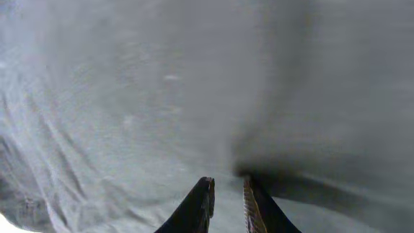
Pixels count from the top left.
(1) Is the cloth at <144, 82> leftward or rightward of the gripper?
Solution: left
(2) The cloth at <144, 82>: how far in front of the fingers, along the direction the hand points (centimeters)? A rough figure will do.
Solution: 4 centimeters
